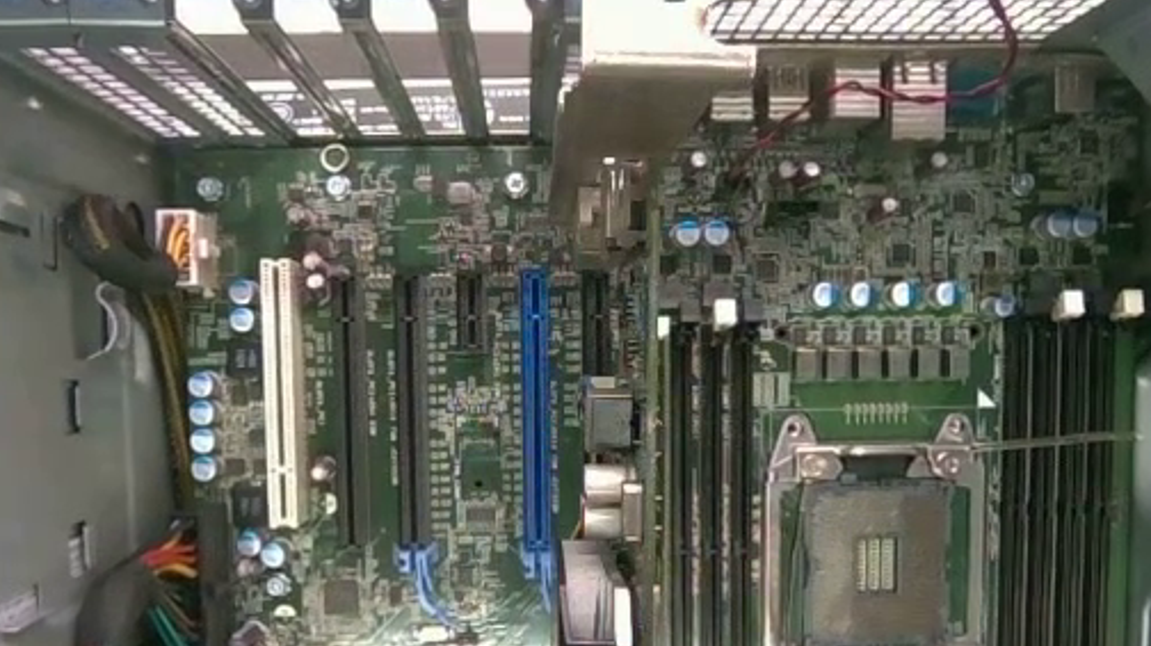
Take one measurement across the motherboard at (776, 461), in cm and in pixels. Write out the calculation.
True span ≈ 31.8 cm
Edges: (194, 450), (1130, 469)
Span in pixels = √((1130 − 194)² + (469 − 450)²) = 936 px
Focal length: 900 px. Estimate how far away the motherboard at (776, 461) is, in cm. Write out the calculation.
Distance from the camera = focal length × true span / span in pixels = 900 × 31.8 / 936 = 30.6 cm
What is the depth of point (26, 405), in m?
0.218
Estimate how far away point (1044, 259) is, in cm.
30.4
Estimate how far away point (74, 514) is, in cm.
23.9
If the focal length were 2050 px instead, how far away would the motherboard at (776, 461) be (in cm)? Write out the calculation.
Distance from the camera = focal length × true span / span in pixels = 2050 × 31.8 / 936 = 69.6 cm
